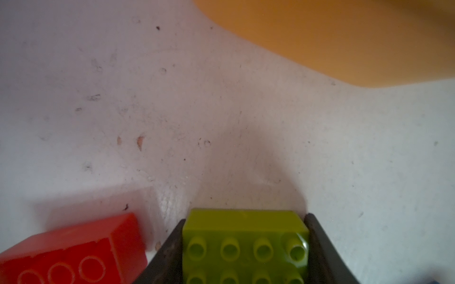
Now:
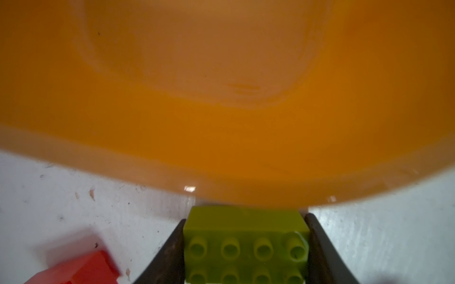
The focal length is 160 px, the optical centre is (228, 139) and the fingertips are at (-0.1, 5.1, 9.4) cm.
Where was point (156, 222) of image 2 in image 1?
[212, 186]
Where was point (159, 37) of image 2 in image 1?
out of view
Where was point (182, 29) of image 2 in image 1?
out of view
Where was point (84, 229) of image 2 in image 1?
[116, 185]
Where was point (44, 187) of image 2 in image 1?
[77, 123]
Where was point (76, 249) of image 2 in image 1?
[97, 209]
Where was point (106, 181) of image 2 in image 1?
[163, 129]
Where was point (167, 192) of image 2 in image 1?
[235, 152]
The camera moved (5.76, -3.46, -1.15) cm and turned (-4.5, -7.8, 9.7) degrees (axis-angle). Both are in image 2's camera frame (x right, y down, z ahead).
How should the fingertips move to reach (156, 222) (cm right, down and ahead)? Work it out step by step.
Match in image 1: (212, 186)
Lens distortion: small
With the camera's turn undone = (212, 186) rotated by (4.5, 7.8, -9.7) degrees = (241, 173)
Shift in x = 241 - 156 = 85 px
Pixels from centre = 241 - 228 = 13 px
Depth = (focal length * move right - pixels from centre * move ahead) / shift = (160 * 5.76 - 13 * (-1.15)) / 85 = (921.6 - (-14.95)) / 85 = 936.55 / 85 = 11.0 cm
Right of the camera ~ -5.0 cm
Down from the camera ~ 5.4 cm
Offset = (right, down, depth) - fingertips = (-5.0, 5.4, 11.0) - (-0.1, 5.1, 9.4) = (-4.9, 0.3, 1.6) cm
If I closed now, would that point be between the fingertips? maybe
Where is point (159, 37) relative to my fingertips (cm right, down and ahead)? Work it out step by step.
Match in image 1: out of view, so can't triangulate
Estimated depth ~ 8.6 cm
Right of the camera ~ -3.7 cm
Down from the camera ~ -5.1 cm
Offset = (right, down, depth) - fingertips = (-3.7, -5.1, 8.6) - (-0.1, 5.1, 9.4) = (-3.6, -10.2, -0.8) cm
If I closed now, would that point be between the fingertips? no
